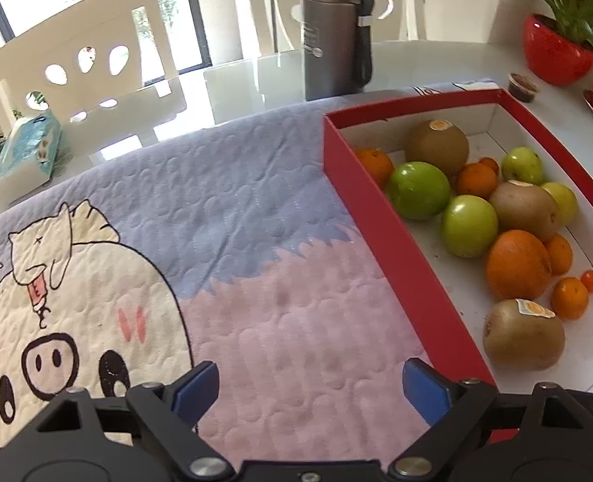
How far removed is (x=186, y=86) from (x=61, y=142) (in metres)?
0.212

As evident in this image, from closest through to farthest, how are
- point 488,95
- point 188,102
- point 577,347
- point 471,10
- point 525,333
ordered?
point 525,333
point 577,347
point 488,95
point 188,102
point 471,10

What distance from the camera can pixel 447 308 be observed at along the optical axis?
0.185 m

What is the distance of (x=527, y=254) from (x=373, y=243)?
0.388 ft

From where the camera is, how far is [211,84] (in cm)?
47.4

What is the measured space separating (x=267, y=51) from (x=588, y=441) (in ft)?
2.167

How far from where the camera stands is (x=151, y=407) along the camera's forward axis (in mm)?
75

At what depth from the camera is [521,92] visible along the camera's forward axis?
0.436m

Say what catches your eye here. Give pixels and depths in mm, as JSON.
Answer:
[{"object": "grey flask", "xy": [336, 27], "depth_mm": 322}, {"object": "quilted mat", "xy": [224, 215], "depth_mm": 307}]

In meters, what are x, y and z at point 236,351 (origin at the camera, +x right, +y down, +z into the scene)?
(-0.043, 0.078, 0.240)

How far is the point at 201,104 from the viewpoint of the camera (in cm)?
44.6

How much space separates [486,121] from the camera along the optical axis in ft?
1.139

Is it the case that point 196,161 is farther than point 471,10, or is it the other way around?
point 471,10

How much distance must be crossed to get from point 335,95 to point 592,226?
320mm

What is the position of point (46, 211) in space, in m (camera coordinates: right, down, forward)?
(-0.279, -0.042, 0.321)

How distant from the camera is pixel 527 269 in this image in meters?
0.210

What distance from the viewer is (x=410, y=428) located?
0.204 meters

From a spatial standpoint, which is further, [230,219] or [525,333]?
[230,219]
